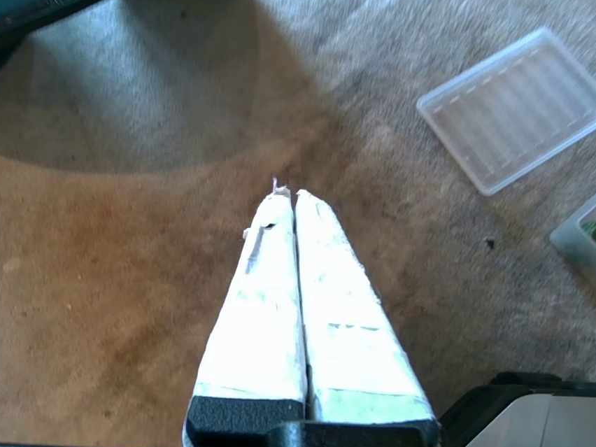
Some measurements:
Which is the closer of the two, pixel x=220, y=24 or pixel x=171, y=290? pixel x=171, y=290
Could you estimate how far pixel x=353, y=190 is from the camera? 69.6 centimeters
Looking at this photo, what's the depth of pixel x=403, y=327? 65.0 centimeters
From where this photo was taken, how far away is pixel x=206, y=167? 68.2 centimeters
